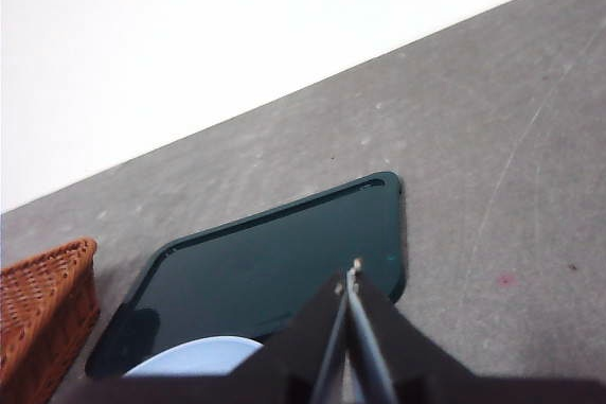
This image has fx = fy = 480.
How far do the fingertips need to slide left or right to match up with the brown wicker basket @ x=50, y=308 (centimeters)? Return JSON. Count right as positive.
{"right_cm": -22.6}
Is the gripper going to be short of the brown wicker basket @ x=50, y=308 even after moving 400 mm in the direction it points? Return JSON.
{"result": false}
